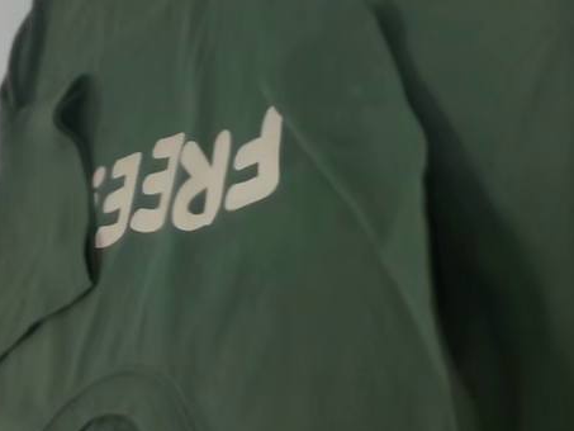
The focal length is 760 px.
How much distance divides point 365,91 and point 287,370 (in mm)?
113

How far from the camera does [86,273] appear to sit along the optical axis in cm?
43.4

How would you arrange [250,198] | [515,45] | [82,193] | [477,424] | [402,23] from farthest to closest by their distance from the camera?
[82,193], [250,198], [402,23], [515,45], [477,424]

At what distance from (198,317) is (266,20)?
14.9 cm

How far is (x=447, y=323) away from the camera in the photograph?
0.249 metres

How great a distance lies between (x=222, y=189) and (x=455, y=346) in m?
0.154

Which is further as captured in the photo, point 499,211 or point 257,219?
point 257,219

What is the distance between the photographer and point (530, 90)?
0.253m

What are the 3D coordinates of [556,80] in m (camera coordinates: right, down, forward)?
(0.086, -0.043, 0.248)

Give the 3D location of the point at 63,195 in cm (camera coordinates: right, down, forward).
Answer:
(-14.0, -1.2, 48.3)

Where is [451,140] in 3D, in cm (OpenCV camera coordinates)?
(5.7, -2.6, 26.9)

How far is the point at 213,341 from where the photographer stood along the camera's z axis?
0.331m

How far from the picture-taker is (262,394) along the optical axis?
0.977 feet

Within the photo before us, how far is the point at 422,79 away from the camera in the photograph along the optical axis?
0.285 m

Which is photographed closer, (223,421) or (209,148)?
(223,421)

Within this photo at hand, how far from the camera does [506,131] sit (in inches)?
10.03

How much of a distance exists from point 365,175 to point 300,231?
39 millimetres

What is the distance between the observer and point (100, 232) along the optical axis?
17.31 inches

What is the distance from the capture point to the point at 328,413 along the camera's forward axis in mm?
271

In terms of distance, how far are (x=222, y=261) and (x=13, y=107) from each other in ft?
1.038

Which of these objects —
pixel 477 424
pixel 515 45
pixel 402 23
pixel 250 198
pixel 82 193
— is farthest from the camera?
pixel 82 193

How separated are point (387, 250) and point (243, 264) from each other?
0.270ft

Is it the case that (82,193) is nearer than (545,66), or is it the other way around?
(545,66)
